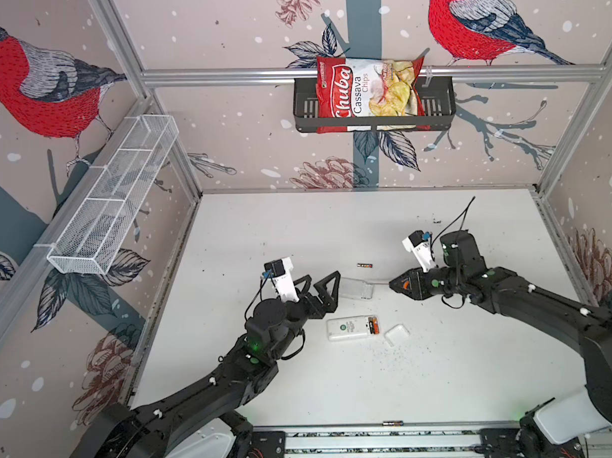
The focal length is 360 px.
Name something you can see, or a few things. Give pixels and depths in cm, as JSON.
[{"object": "red cassava chips bag", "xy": [346, 87], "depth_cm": 88.4}]
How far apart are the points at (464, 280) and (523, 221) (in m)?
0.566
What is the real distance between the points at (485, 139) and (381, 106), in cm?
43.1
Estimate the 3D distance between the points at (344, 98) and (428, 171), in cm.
45.8
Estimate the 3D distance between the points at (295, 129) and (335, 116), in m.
0.111
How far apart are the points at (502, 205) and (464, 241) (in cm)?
58.0
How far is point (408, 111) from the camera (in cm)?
88.5
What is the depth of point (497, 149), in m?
1.168
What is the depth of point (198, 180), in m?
1.249
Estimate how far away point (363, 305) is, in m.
0.961
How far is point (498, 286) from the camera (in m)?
0.636
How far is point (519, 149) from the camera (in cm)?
116.8
